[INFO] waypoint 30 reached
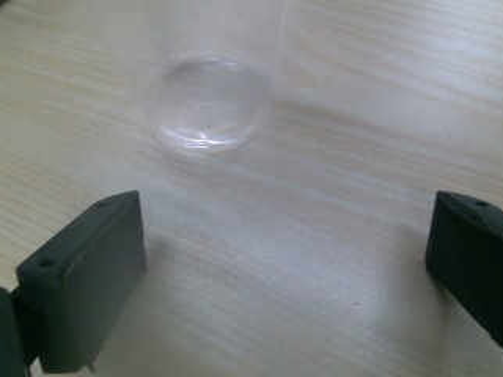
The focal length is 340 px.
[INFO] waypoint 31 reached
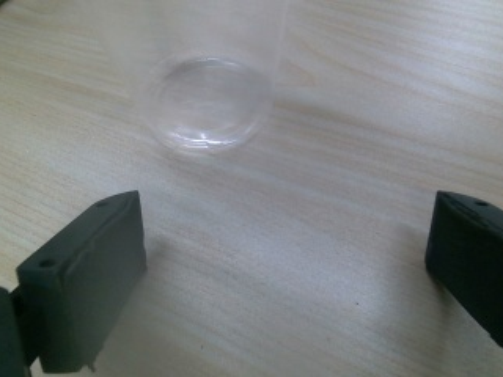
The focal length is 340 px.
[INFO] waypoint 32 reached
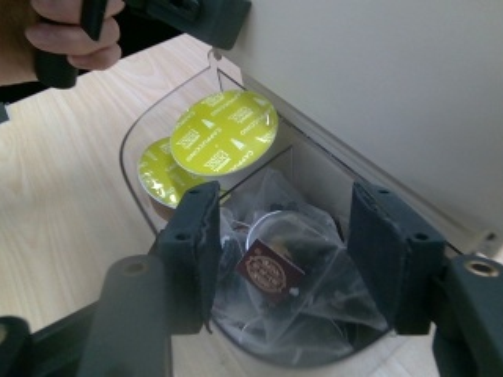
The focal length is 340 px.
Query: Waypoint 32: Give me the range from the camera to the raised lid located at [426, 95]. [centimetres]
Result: 9.5 centimeters
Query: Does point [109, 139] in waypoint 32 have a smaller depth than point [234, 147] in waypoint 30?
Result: No
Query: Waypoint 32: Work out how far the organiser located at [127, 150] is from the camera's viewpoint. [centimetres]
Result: 18.0 centimeters
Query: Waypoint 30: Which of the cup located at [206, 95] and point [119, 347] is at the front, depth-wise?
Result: Point [119, 347]
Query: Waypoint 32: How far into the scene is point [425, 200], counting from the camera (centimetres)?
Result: 11.0 centimeters
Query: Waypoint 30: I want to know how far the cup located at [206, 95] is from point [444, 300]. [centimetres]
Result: 10.7 centimeters
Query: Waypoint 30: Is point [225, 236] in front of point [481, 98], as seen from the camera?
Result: Yes
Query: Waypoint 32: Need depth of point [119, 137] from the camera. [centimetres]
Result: 35.1 centimeters
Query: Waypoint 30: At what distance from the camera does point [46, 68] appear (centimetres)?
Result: 14.3 centimeters
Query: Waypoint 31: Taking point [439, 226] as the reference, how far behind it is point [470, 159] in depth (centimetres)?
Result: 3.7 centimeters
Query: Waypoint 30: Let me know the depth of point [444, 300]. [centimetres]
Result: 9.7 centimeters
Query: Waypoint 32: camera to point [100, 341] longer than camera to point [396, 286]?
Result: No
